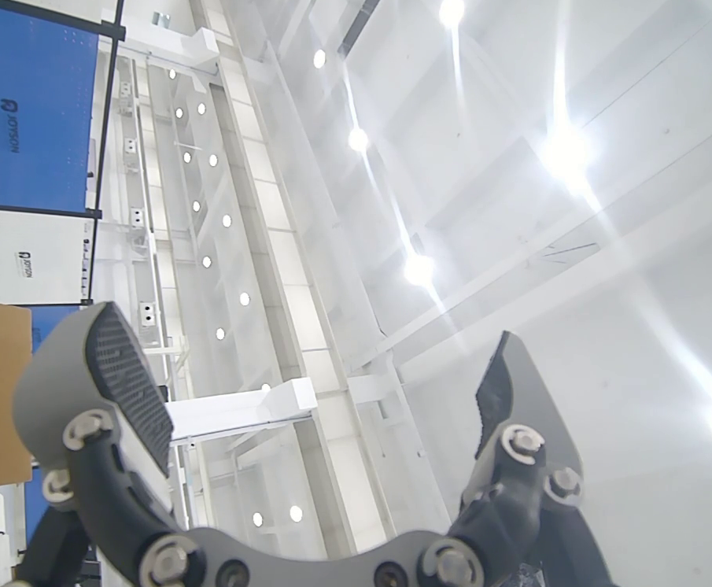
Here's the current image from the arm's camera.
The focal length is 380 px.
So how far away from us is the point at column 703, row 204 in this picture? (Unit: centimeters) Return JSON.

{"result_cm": 237.2}

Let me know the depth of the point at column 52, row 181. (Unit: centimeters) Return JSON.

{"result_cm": 237.5}

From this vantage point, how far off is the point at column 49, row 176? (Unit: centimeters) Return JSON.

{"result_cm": 233.9}

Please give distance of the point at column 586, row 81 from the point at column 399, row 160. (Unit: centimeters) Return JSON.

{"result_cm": 176.7}

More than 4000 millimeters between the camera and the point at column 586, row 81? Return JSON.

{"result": false}

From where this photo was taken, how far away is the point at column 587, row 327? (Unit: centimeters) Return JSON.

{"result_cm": 293.2}

